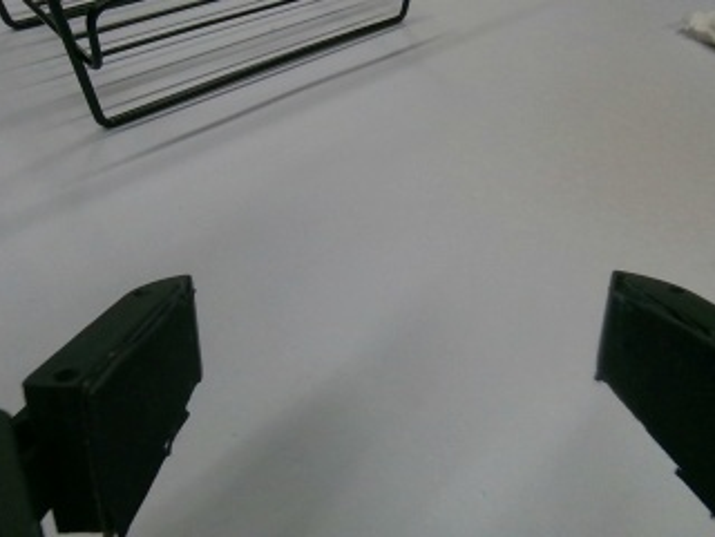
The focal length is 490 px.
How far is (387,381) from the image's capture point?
156 mm

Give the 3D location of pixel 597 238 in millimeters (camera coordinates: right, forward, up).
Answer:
(102, 207, 13)

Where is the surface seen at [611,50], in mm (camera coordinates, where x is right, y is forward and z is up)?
(165, 317, 142)

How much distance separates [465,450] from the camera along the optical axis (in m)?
0.145

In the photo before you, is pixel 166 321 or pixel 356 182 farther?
pixel 356 182

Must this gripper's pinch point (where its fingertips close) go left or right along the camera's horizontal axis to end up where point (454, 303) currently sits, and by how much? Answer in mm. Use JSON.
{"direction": "right", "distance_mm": 28}

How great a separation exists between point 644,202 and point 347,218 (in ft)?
0.457

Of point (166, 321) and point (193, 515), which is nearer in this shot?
point (166, 321)

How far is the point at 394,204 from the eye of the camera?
8.12 inches

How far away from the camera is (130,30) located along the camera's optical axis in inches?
10.68

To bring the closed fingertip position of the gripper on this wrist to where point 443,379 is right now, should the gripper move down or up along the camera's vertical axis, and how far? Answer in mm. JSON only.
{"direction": "down", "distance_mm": 29}

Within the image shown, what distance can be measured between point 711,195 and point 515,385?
0.514 feet

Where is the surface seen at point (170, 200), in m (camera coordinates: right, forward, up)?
(-0.075, 0.195, 0.028)

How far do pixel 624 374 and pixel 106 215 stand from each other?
180 millimetres

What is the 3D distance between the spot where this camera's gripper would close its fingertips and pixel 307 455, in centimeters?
5.7

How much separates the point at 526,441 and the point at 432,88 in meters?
0.192

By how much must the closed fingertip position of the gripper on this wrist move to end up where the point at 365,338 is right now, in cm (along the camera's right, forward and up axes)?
(-0.5, 5.1, -1.6)

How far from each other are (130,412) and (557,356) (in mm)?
143

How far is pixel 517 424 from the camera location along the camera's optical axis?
5.97 inches

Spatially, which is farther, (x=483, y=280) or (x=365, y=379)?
(x=483, y=280)

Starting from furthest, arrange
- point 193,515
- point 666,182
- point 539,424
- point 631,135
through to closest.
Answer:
point 631,135 → point 666,182 → point 539,424 → point 193,515

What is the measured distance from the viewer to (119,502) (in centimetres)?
6.7

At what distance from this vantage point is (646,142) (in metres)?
0.256

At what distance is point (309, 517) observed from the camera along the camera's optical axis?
0.129m

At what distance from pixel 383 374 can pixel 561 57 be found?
0.827ft

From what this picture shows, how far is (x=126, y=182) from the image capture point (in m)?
0.198

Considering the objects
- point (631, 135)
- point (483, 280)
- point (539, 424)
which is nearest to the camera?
point (539, 424)
